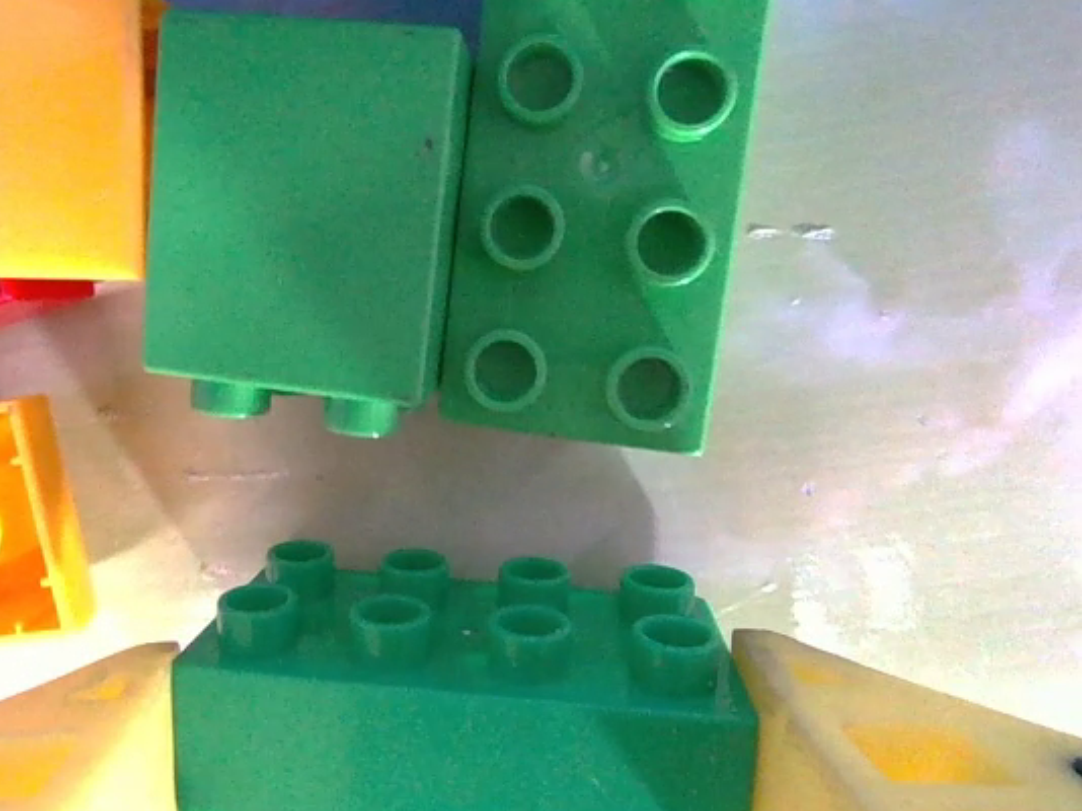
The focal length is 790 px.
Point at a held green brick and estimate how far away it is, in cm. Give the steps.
Pixel: (458, 670)
Opposite edges: (173, 689), (756, 728)
Size in the image = sqrt((756 - 173)^2 + (728 - 689)^2) = 584 px
Actual size: about 5.8 cm
Depth = focal length * actual size / size in the image = 790 * 5.8 / 584 = 7.8 cm
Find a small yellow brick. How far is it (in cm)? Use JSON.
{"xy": [53, 132], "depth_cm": 8.5}
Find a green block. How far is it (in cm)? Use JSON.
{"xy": [306, 193], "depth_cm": 8.2}
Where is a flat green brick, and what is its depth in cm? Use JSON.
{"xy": [610, 153], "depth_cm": 8.7}
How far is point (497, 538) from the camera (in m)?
0.116
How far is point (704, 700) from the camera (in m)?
0.079
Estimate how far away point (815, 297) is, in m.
0.106
